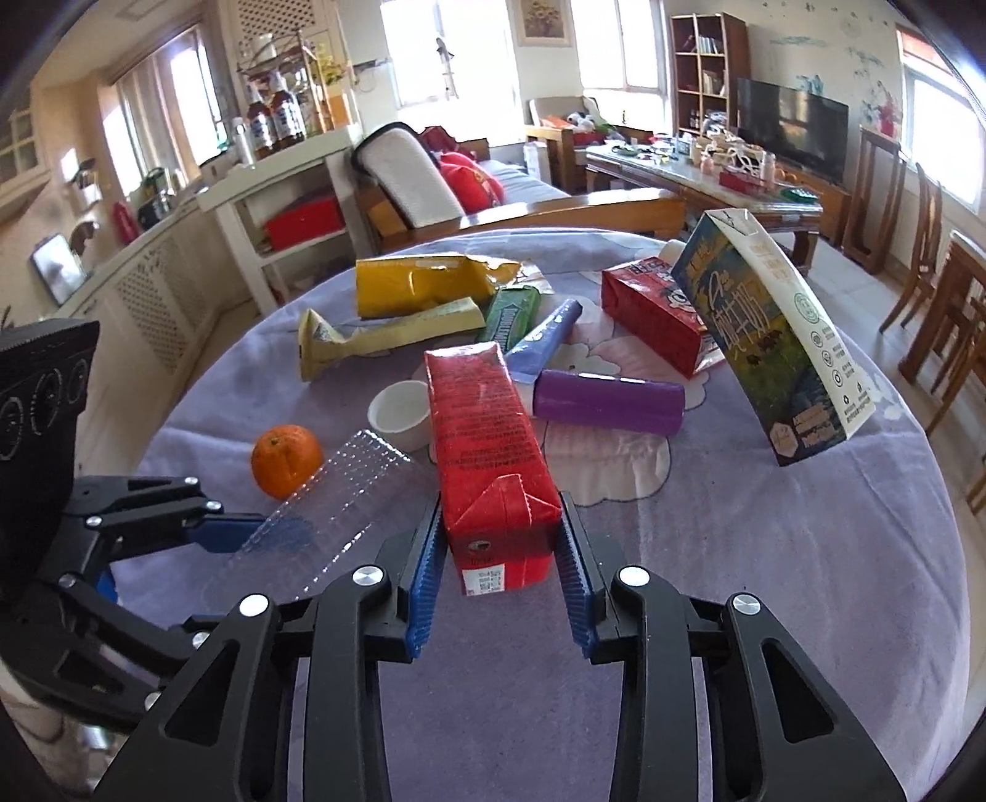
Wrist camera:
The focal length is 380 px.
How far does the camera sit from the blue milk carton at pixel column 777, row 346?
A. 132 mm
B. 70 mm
A. 132 mm
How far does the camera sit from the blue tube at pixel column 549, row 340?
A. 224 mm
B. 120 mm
A. 224 mm
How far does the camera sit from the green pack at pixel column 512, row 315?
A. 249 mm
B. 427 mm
A. 249 mm
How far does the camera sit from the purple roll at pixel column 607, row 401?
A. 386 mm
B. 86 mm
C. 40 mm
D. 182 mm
D. 182 mm
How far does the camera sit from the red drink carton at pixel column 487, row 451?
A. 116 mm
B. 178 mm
A. 116 mm
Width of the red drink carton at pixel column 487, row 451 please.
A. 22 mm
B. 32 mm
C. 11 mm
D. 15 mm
B. 32 mm
